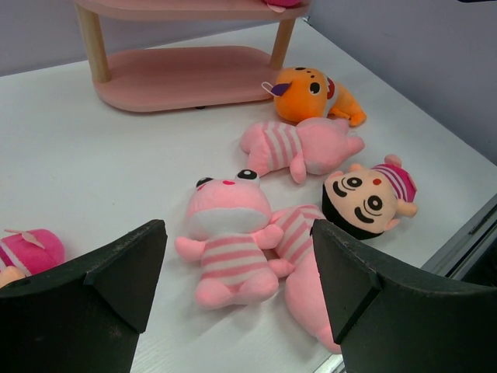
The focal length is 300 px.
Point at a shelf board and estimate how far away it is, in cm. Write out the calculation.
Pixel: (211, 12)
Edge pixels: (89, 10), (307, 10)
Span in pixels = 307 − 89 = 218 px
True span ≈ 33.4 cm
Depth = focal length × true span / span in pixels = 300 × 33.4 / 218 = 46.0 cm
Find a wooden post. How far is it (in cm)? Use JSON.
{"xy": [88, 19], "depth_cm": 46.0}
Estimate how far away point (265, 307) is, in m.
0.397
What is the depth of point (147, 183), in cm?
47.5
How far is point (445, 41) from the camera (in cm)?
67.8
